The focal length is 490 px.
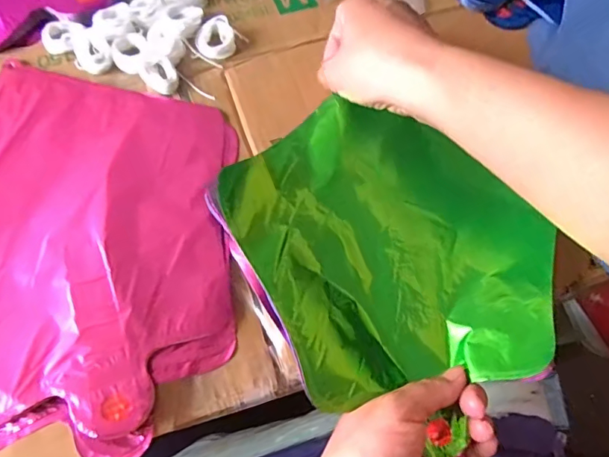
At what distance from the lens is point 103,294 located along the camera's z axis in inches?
11.96

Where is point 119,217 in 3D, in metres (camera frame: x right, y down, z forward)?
(-0.121, -0.007, 0.326)

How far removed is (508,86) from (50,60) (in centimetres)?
32.8

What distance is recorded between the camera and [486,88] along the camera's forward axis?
24.8cm

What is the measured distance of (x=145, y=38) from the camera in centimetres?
38.5

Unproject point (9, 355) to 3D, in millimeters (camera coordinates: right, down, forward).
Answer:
(-173, 75, 292)

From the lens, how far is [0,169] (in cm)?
34.4

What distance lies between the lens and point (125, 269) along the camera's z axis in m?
0.312

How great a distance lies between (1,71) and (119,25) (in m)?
0.092

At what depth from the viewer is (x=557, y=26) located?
1.332 feet

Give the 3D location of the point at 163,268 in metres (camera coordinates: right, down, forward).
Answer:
(-0.090, 0.026, 0.317)

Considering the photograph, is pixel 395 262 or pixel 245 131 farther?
pixel 245 131

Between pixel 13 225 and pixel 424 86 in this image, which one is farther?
pixel 13 225

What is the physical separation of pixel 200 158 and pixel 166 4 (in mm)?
138

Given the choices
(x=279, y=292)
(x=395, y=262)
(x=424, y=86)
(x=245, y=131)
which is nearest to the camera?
(x=424, y=86)

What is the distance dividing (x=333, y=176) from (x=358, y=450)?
178 millimetres

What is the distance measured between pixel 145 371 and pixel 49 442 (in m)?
0.065

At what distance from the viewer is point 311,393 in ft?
0.892

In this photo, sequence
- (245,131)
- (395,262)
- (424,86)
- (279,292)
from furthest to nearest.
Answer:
(245,131) → (395,262) → (279,292) → (424,86)

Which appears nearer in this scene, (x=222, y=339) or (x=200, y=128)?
(x=222, y=339)

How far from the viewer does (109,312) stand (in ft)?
0.983

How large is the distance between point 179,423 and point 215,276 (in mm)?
92

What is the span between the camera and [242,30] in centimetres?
40.0
